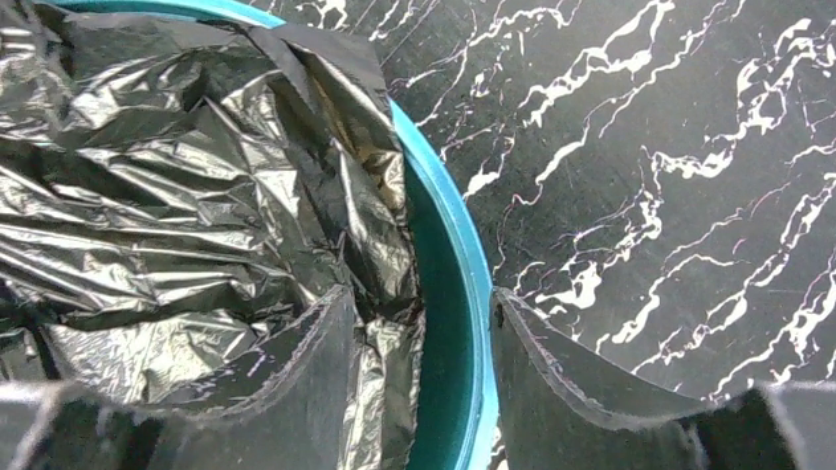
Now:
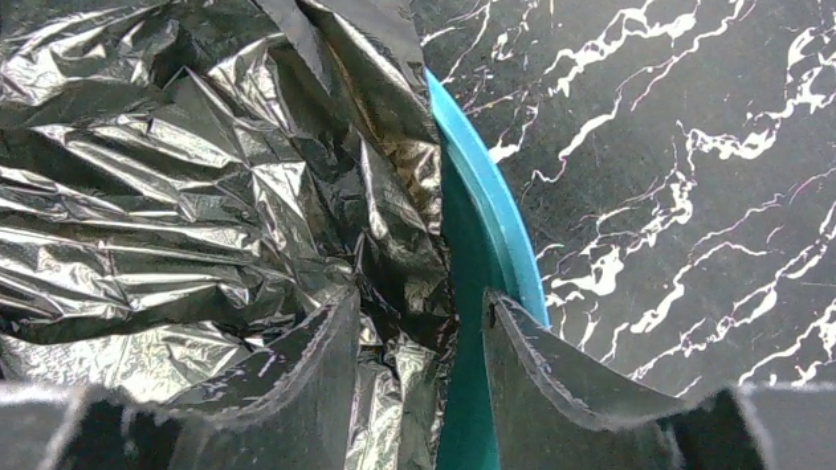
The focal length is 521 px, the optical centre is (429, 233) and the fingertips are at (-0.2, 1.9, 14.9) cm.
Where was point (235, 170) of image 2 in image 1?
[242, 181]
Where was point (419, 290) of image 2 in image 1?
[392, 277]
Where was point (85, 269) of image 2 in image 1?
[121, 269]
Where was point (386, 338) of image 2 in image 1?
[367, 320]
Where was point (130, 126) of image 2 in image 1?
[160, 150]
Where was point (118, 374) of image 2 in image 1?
[146, 359]
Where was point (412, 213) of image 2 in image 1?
[383, 209]
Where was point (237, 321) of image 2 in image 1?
[245, 310]
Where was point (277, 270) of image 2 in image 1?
[278, 267]
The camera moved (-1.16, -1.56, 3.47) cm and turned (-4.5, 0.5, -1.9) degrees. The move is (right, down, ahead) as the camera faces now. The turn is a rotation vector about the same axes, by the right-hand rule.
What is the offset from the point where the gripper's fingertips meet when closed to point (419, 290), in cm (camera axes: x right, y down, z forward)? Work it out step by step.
In image 1: (392, 277)
Lens distortion: small
With the camera's turn undone = (392, 277) rotated by (4.5, -0.5, 1.9) degrees = (387, 235)
Disparity in y = 235 - 290 = -55 px
Pixels from centre = 235 - 233 = 2 px
Depth = (focal length * move down - pixels from centre * move ahead) / disparity = (521 * (-1.56) - 2 * 3.47) / (-55) = (-812.76 - 6.94) / (-55) = -819.7 / (-55) = 14.9 cm
Right of the camera = (x - centre x) * depth / focal length = (419 - 429) * 14.9 / 521 = -0.3 cm
Down from the camera = (y - centre y) * depth / focal length = (290 - 233) * 14.9 / 521 = 1.6 cm
Offset = (right, down, depth) - fingertips = (-0.3, 1.6, 14.9) - (-0.2, 1.9, 14.9) = (-0.1, -0.3, 0.0) cm
Between the fingers? yes
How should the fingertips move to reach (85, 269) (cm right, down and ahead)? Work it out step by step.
In image 1: (121, 269)
Lens distortion: small
With the camera's turn undone = (121, 269) rotated by (4.5, -0.5, 1.9) degrees = (115, 218)
Disparity in y = 218 - 269 = -51 px
Pixels from centre = 218 - 233 = -15 px
Depth = (focal length * move down - pixels from centre * move ahead) / disparity = (521 * (-1.56) - (-15) * 3.47) / (-51) = (-812.76 - (-52.05)) / (-51) = -760.71 / (-51) = 14.9 cm
Right of the camera ~ -10.0 cm
Down from the camera ~ 1.0 cm
Offset = (right, down, depth) - fingertips = (-10.0, 1.0, 14.9) - (-0.2, 1.9, 14.9) = (-9.8, -0.9, 0.0) cm
Between the fingers? no
